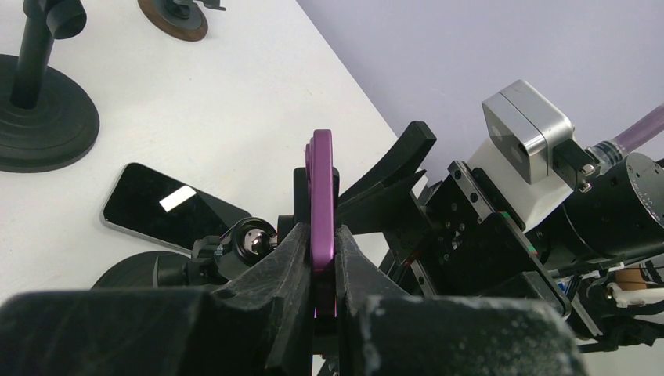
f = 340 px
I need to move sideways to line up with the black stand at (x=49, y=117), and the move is 25 cm left.
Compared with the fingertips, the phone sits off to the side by 18 cm left.
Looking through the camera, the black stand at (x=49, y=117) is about 30 cm away.
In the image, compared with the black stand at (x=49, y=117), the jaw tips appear lower.
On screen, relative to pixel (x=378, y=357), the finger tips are higher.
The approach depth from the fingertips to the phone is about 12 cm.
